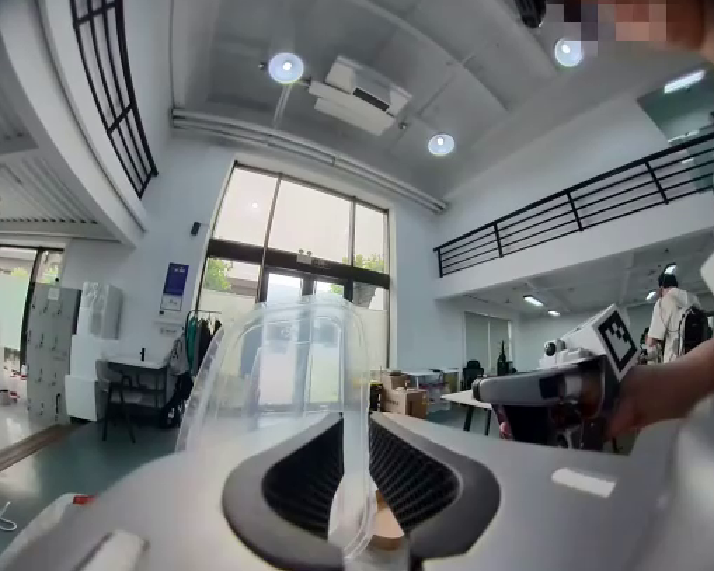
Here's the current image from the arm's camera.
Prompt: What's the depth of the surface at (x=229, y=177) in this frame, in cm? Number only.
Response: 333.8

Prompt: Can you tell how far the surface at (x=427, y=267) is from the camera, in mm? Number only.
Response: 4920

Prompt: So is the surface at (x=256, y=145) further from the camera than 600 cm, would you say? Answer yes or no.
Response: no

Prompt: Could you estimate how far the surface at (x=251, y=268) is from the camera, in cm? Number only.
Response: 328.0

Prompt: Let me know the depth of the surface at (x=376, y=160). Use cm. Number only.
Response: 458.4

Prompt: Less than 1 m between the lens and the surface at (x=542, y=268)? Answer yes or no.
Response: no

